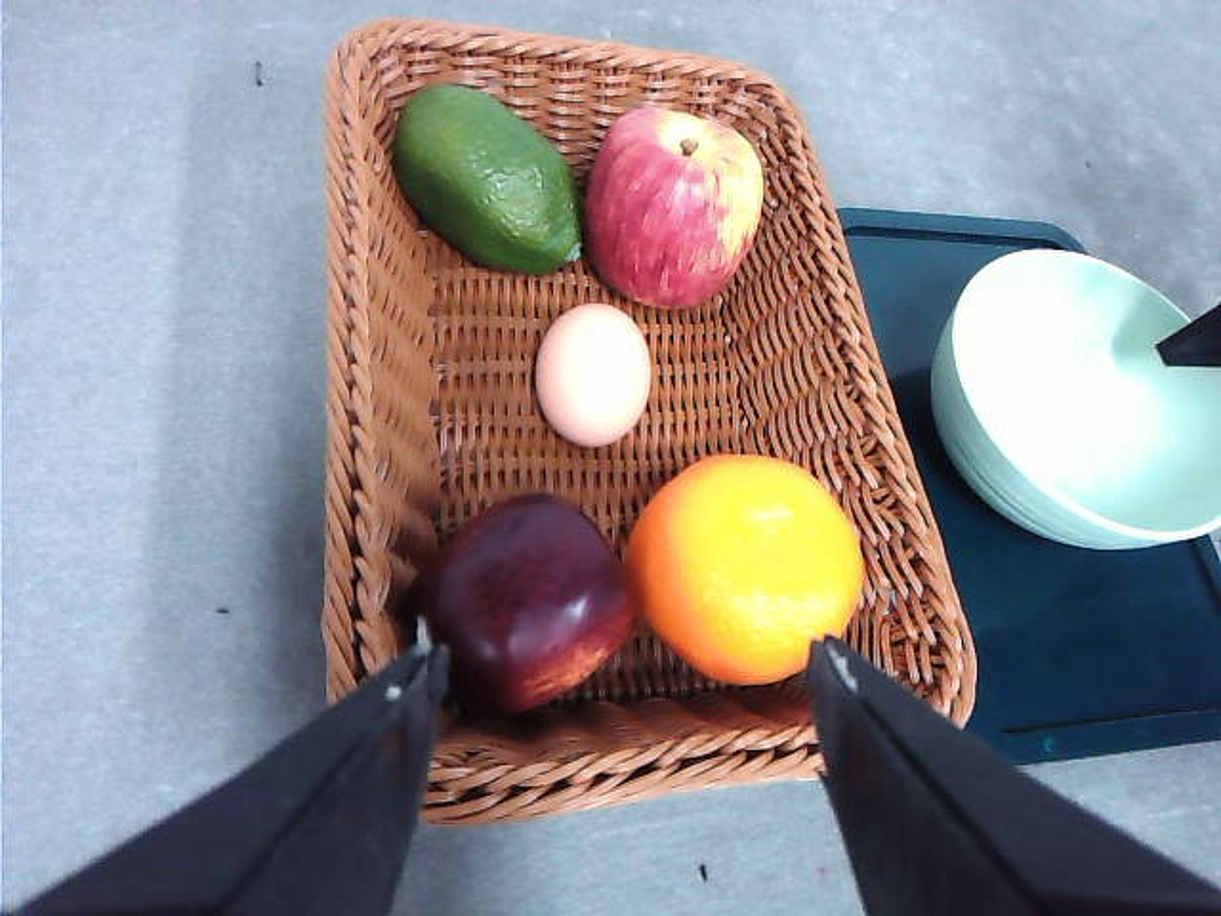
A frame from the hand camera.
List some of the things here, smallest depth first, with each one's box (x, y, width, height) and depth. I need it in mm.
red apple: [397, 494, 236, 218], 244 mm
orange fruit: [626, 454, 238, 231], 266 mm
egg: [534, 303, 118, 145], 310 mm
red apple: [586, 107, 177, 200], 319 mm
brown wicker basket: [322, 19, 653, 803], 322 mm
green avocado: [393, 84, 187, 191], 323 mm
dark blue tray: [841, 210, 380, 551], 366 mm
light green bowl: [931, 250, 290, 300], 413 mm

